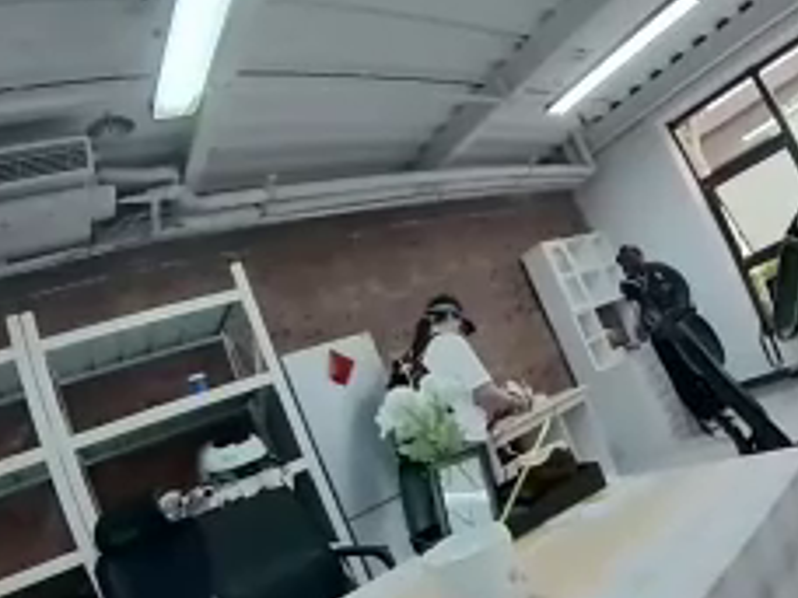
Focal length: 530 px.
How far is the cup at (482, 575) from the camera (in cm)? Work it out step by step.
Actual span ≈ 9.4 cm
Opposite edges: (437, 596), (517, 560)
Apparent span = √((517 - 437)² + (596 - 560)²) = 88 px
Depth = focal length × actual span / apparent span = 530 × 9.4 / 88 = 56.6 cm
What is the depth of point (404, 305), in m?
3.67
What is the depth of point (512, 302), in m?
4.23
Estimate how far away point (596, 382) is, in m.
4.12
